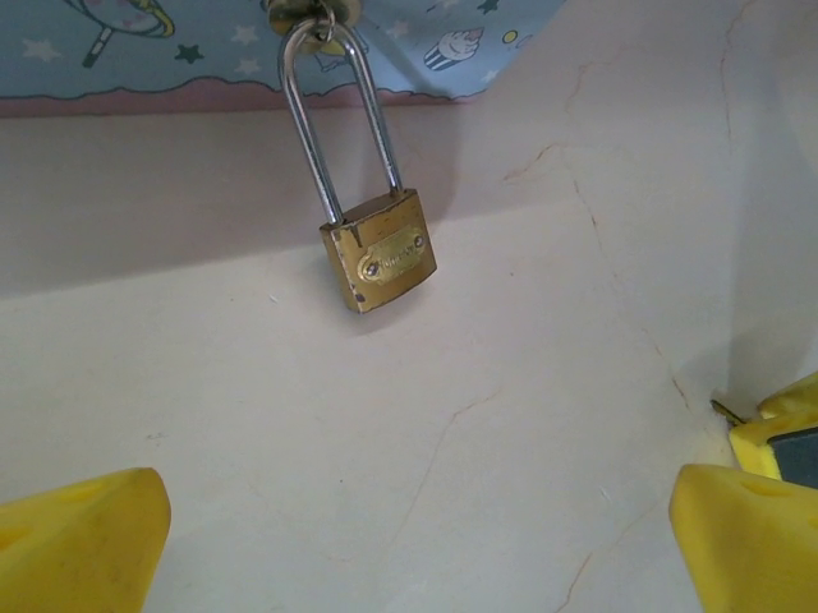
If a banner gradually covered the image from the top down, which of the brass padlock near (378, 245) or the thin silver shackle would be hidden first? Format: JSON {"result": "the thin silver shackle"}
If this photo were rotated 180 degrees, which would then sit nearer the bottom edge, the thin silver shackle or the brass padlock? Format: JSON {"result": "the thin silver shackle"}
